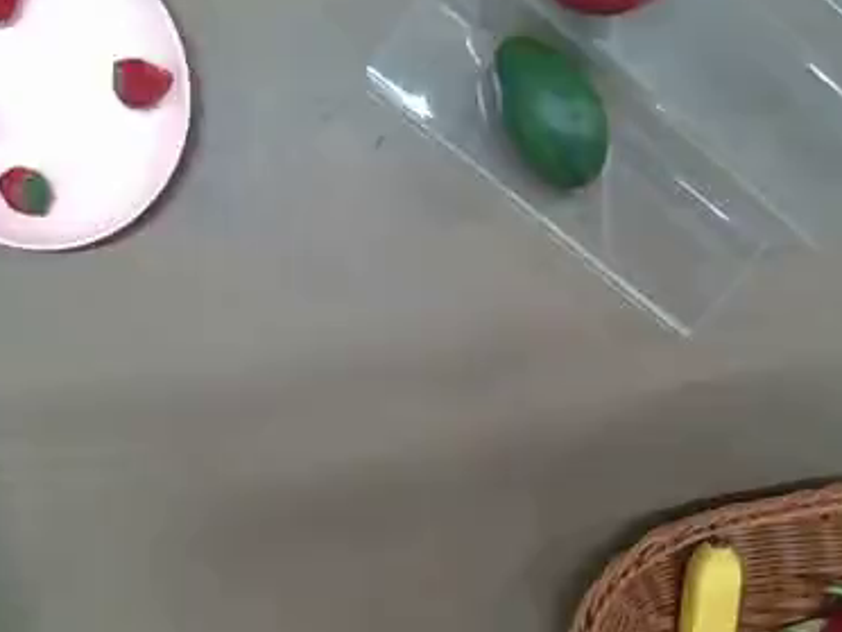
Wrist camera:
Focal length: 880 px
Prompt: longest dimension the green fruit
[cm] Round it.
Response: 10

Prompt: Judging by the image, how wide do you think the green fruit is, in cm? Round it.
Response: 5

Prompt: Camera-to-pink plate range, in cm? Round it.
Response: 57

